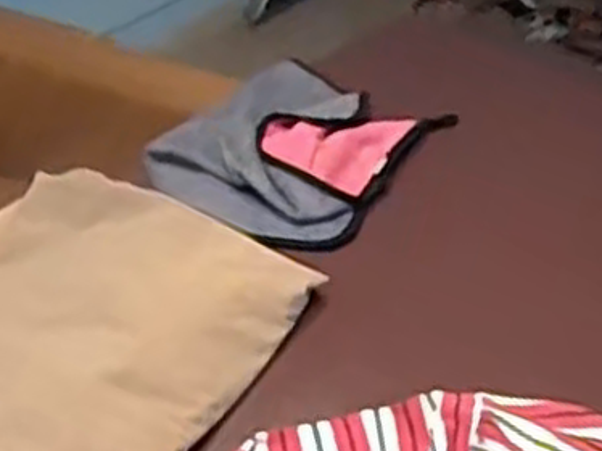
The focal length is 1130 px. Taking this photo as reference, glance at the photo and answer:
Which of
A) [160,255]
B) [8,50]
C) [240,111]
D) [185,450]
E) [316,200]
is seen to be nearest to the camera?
[185,450]

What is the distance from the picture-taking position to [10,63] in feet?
4.804

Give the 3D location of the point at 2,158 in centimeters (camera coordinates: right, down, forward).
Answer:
(-37.8, -8.4, 148.0)

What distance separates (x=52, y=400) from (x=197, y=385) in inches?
3.57

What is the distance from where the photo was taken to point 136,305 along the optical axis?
0.780 metres

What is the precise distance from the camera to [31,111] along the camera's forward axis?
4.857ft

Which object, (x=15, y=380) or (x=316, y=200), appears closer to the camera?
(x=15, y=380)

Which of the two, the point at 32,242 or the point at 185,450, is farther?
the point at 32,242

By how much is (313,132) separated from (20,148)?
0.646 m

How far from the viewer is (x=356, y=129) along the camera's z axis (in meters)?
0.955

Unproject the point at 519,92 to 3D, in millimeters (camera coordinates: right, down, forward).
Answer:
(212, -129, 1094)

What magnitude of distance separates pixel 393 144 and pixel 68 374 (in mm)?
355

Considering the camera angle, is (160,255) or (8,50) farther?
(8,50)

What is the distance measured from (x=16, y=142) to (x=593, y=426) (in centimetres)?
97.0

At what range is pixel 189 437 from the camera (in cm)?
69.7

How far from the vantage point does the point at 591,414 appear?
726 millimetres

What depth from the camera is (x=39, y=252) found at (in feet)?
2.695

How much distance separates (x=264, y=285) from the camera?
791 millimetres

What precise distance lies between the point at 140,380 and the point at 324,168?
0.869 ft

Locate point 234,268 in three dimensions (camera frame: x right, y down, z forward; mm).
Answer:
(-46, 30, 798)

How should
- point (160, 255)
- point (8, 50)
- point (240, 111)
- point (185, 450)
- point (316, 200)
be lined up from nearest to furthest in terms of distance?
point (185, 450), point (160, 255), point (316, 200), point (240, 111), point (8, 50)

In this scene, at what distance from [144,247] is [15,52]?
2.417ft

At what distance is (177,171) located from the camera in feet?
3.029
